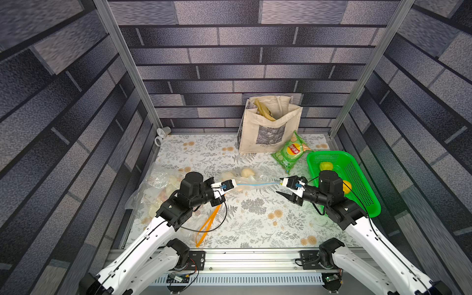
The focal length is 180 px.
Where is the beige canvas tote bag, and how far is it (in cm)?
(265, 124), 91.1 cm
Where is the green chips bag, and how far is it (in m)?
(287, 156), 1.014 m
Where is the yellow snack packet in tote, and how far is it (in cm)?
(262, 109), 96.9 cm
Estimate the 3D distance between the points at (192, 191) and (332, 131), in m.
1.076
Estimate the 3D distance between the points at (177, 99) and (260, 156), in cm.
60.8
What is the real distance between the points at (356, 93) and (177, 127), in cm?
112.7
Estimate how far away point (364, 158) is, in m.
0.953
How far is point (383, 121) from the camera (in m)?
0.828
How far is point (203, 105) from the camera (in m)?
1.101
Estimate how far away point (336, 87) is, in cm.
101.6
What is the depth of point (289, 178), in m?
0.686
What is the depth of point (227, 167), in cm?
106.5
